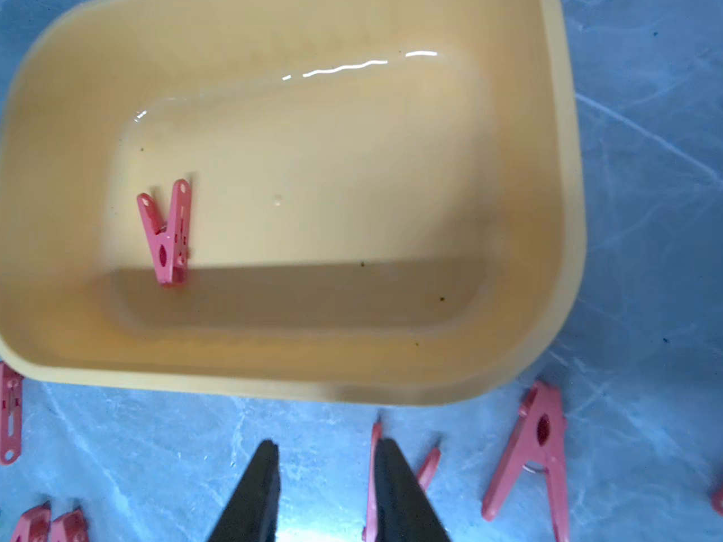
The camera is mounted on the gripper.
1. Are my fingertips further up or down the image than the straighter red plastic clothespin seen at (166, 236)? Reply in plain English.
In the image, the fingertips appear further down.
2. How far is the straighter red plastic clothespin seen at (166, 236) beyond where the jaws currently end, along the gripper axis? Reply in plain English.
0.125 metres forward.
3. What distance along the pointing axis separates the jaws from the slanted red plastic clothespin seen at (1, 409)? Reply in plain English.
Close to 0.098 metres.
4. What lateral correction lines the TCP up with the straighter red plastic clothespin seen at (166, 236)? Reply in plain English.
Just about 0.083 metres left.
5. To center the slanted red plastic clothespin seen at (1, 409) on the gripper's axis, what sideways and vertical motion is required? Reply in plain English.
Move 0.190 metres left and 0.096 metres down.
